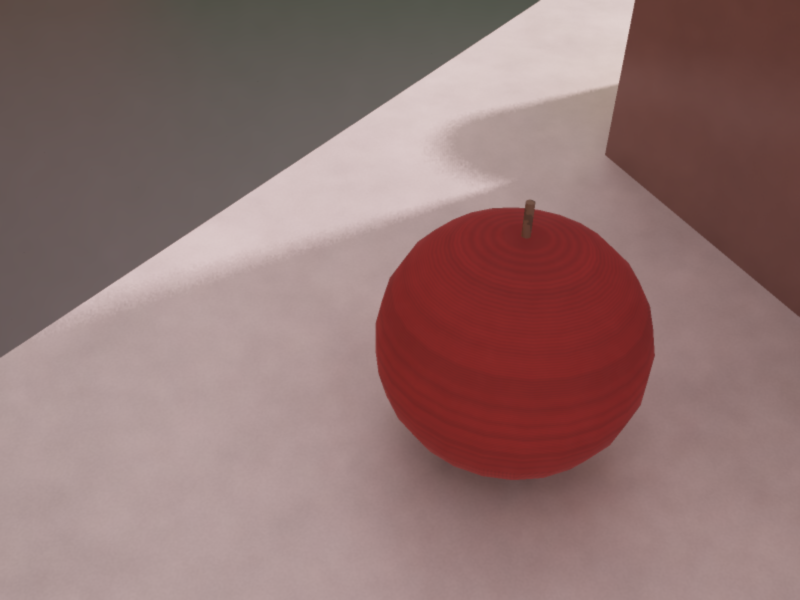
Check whether the distance from the camera to point 187,74 is below 660 centimetres. Answer: Yes
How much distance separates the camera from point 577,481? (in centimeters) Roughly is fine. Say it as you would aloud. Answer: Twenty-four centimetres
Roughly how far is point 63,133 from point 454,419 in the actual scene? (in centimeters) Roughly is fine. Say it as you would aloud. Answer: Two hundred thirty-eight centimetres
Give the 3D distance separating point 577,481 and point 534,256. (in centimeters) Roughly is fine. Say it as you would aloud. Answer: Eight centimetres
Quick one: point 788,165 nearer the lens than point 558,263? Answer: No
how far is point 788,165 from point 187,74 in real life
(in centimeters) Roughly is fine. Say it as you would aloud. Answer: Two hundred sixty centimetres
Need depth of point 454,419 from the camera. (in centimeters) Roughly is fine. Say it as you would aloud. Answer: Twenty-one centimetres
